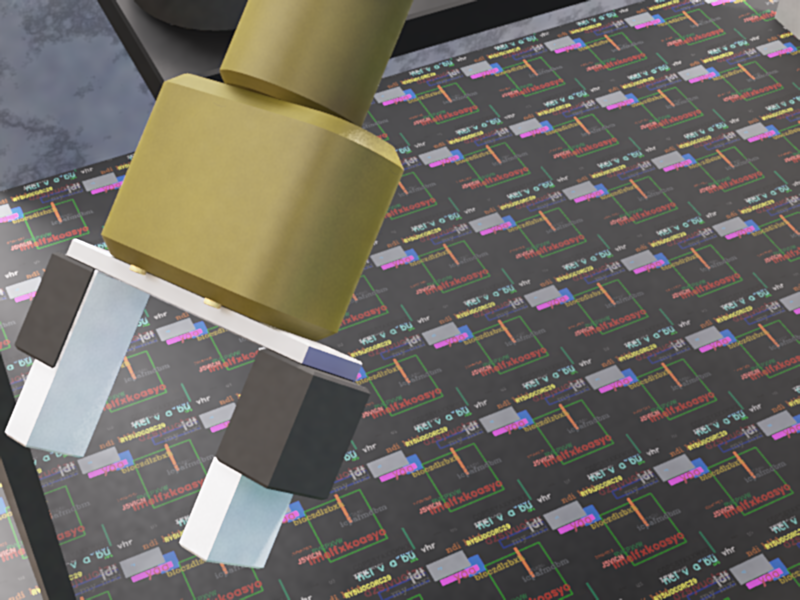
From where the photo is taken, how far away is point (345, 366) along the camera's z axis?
1.195ft

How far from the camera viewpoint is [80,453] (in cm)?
42.3

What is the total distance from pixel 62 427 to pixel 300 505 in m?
1.244

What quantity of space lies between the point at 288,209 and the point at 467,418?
1393 millimetres

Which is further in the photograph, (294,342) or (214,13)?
(214,13)

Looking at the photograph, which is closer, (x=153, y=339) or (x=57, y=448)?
(x=57, y=448)

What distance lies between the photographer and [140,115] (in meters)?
2.018

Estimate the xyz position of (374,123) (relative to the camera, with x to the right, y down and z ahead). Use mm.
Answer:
(-41, -281, 2121)

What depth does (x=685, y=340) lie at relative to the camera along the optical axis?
183.5 cm

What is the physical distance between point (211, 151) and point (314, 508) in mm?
1293

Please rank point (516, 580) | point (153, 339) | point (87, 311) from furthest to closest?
1. point (153, 339)
2. point (516, 580)
3. point (87, 311)

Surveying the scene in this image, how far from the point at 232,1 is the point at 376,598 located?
3.096 ft

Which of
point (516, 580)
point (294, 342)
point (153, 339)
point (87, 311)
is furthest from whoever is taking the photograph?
point (153, 339)

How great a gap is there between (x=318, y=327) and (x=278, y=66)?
0.074 metres

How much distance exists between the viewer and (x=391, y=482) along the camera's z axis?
1666mm

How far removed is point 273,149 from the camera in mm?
366

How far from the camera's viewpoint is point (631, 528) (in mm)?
1630

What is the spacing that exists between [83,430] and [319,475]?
9.9cm

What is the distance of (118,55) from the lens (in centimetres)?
192.4

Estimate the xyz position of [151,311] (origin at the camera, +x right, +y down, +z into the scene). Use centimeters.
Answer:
(-34.4, 1.6, 184.4)

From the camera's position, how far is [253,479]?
0.349 meters

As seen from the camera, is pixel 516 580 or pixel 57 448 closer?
pixel 57 448

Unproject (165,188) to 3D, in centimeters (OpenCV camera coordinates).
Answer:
(-6.8, -3.2, 38.7)
